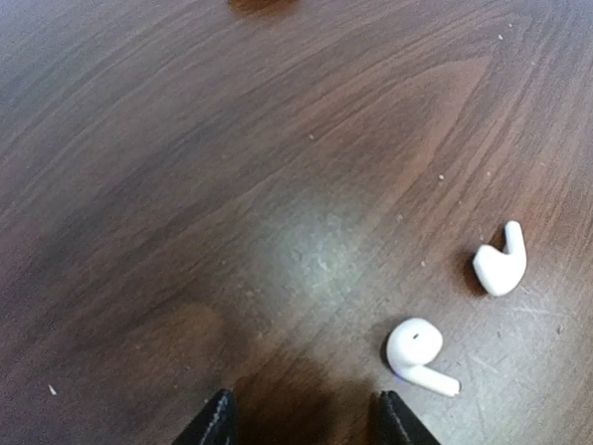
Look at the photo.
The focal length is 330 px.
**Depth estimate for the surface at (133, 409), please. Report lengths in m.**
0.093

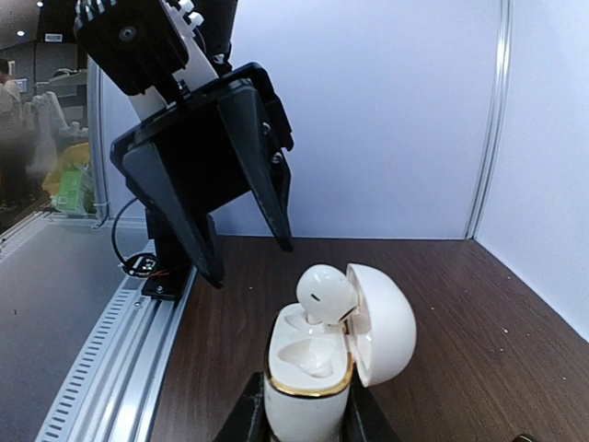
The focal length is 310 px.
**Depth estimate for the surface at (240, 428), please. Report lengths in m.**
0.062

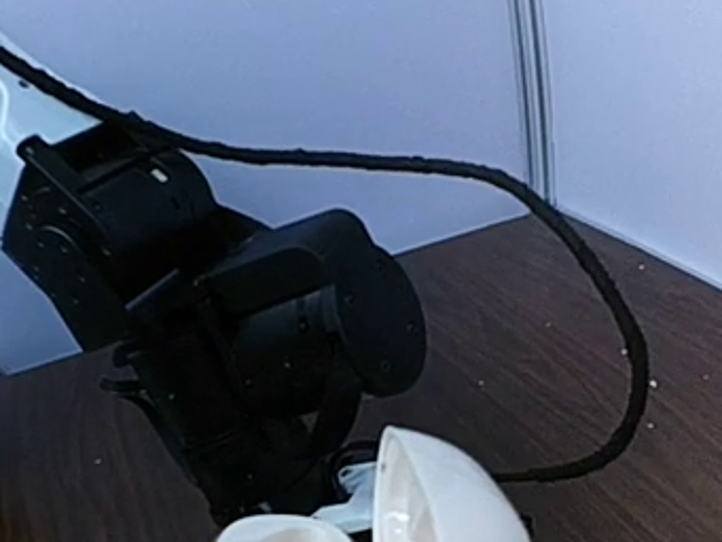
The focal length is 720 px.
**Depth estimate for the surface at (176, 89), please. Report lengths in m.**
0.723

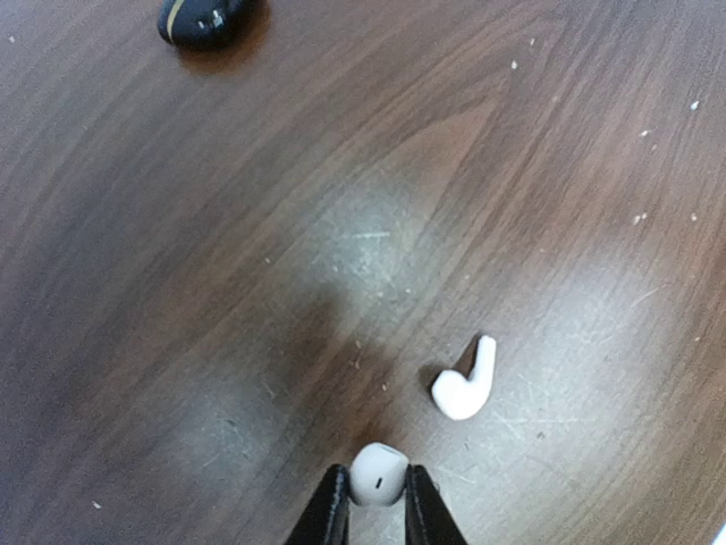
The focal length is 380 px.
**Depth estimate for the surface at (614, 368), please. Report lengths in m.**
0.137

